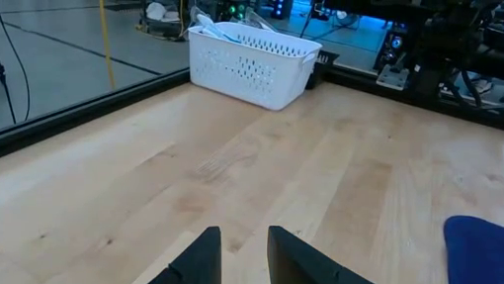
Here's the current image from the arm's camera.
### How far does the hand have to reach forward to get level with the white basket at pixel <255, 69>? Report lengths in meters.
0.404m

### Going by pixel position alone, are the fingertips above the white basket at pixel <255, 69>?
No

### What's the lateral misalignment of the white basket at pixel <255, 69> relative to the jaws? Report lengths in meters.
Right: 0.051m

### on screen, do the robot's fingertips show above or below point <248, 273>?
Above

